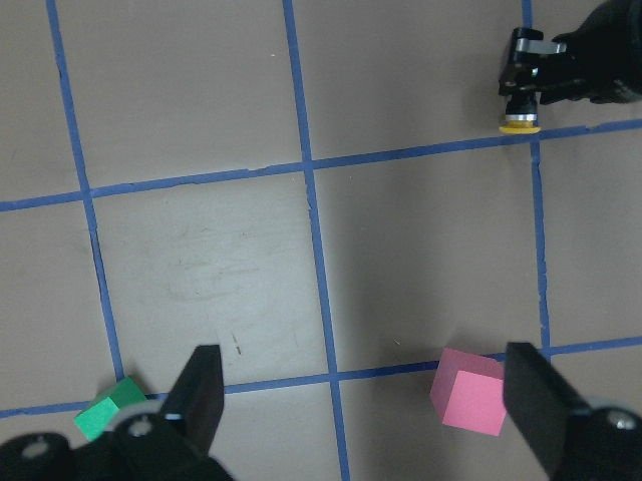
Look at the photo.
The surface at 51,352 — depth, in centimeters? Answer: 52.2 cm.
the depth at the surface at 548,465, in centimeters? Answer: 11.4 cm.
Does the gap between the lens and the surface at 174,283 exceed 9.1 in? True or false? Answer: True.
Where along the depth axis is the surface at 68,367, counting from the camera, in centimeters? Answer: 52.4 cm.
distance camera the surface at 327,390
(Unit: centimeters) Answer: 52.8 cm.
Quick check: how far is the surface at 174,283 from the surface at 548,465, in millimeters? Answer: 455 mm.
